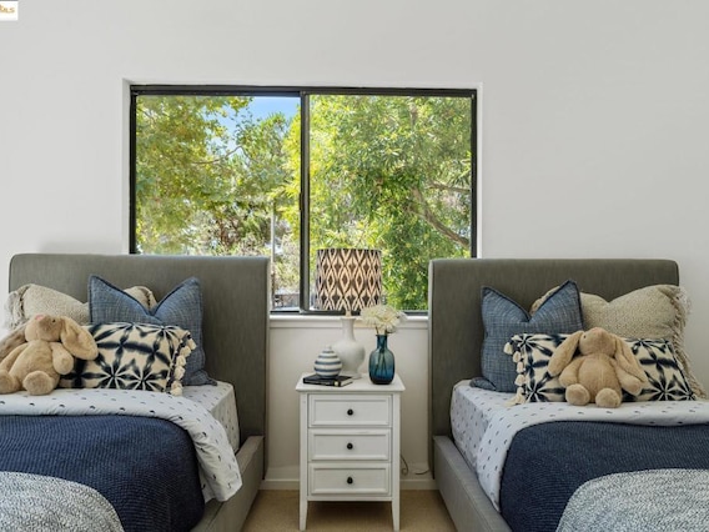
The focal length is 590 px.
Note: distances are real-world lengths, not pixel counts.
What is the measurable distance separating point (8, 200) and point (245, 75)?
4.36 feet

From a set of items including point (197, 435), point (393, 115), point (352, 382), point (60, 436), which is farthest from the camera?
point (393, 115)

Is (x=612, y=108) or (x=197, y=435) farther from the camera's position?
(x=612, y=108)

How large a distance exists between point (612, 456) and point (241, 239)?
2.15m

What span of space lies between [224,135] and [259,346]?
115 centimetres

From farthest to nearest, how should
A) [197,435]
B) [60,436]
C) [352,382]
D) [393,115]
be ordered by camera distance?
[393,115]
[352,382]
[197,435]
[60,436]

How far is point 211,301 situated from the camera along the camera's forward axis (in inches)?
112

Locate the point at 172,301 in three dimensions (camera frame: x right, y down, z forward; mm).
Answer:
(-793, 155, 2599)

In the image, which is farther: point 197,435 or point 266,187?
point 266,187

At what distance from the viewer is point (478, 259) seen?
288cm

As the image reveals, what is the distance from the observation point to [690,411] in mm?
1951

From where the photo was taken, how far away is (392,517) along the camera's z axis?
2570 millimetres

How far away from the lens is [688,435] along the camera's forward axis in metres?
1.75

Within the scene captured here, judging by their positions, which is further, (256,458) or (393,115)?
(393,115)

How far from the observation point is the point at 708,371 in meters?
3.01

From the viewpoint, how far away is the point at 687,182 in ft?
9.81

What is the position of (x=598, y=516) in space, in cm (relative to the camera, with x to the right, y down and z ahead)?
(52, 53, 126)

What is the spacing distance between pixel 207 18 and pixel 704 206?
8.74 feet

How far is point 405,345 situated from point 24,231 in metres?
1.98

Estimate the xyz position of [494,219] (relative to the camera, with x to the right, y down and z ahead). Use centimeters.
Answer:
(70, -23, 297)

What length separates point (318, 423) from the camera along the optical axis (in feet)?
8.11

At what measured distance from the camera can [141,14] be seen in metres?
2.96

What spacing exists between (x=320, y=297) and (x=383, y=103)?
1142 mm
